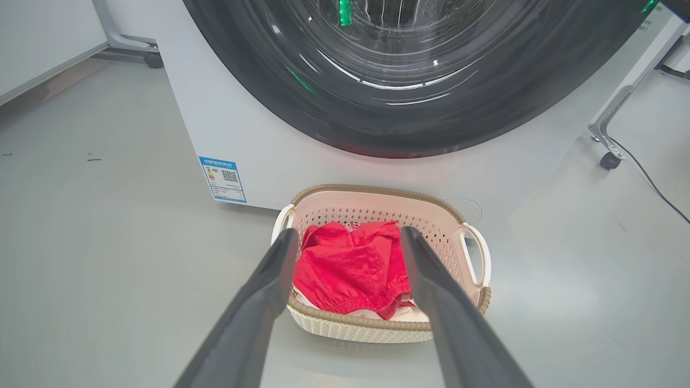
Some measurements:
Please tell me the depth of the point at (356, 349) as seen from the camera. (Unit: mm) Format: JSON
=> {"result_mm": 384}
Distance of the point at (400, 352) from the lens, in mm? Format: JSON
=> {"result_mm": 395}
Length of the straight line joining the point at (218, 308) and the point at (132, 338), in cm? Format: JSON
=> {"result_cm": 10.8}
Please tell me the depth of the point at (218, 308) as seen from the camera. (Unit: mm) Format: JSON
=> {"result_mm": 379}
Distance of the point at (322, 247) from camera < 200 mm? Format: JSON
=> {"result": false}
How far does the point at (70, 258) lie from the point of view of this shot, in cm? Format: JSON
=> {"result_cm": 37.3}
